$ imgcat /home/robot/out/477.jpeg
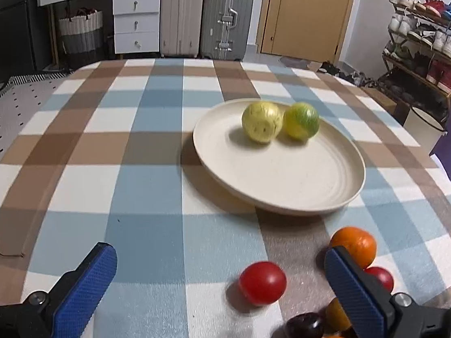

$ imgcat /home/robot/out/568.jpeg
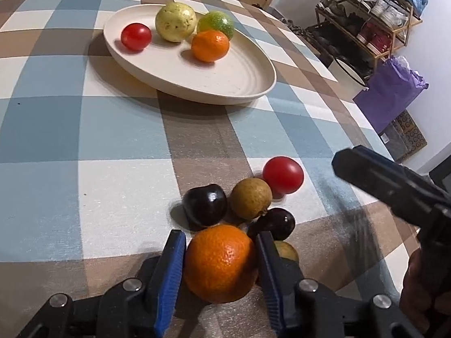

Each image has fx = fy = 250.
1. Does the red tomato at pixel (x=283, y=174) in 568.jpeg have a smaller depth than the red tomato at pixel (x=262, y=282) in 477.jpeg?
No
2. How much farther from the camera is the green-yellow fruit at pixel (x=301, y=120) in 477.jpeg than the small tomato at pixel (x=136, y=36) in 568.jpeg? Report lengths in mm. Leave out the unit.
84
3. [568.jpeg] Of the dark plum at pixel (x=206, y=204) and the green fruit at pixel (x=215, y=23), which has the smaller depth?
dark plum
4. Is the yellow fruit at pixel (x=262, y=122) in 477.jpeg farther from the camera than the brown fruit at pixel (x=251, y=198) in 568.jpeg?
Yes
